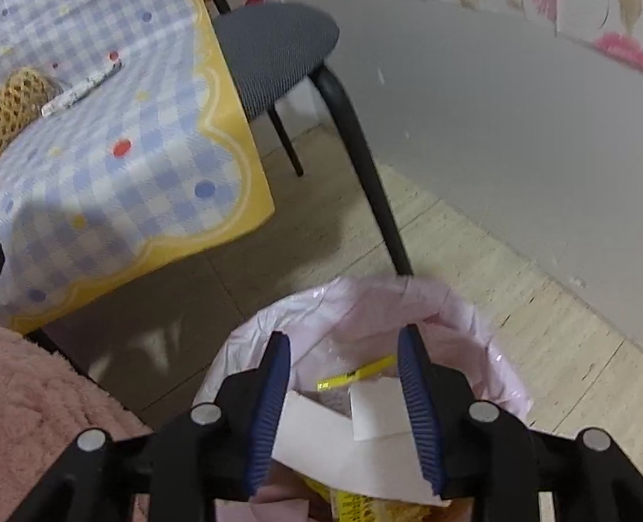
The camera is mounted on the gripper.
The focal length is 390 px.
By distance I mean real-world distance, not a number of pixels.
Pixel (431, 276) and pixel (361, 249) sit about 150 millimetres from each other.
Along the camera's viewing axis, pixel (455, 342) is 299 millimetres out.
The estimated depth of pixel (18, 255) from the camera is 235 millimetres.
Pixel (497, 21) has a depth from the camera of 374 millimetres.
The 3D distance between pixel (152, 139) and pixel (497, 21) comes to 418 millimetres.
The image puts pixel (361, 249) at a depth of 744 millimetres.
From where the picture was taken, pixel (530, 72) is about 383 millimetres away.
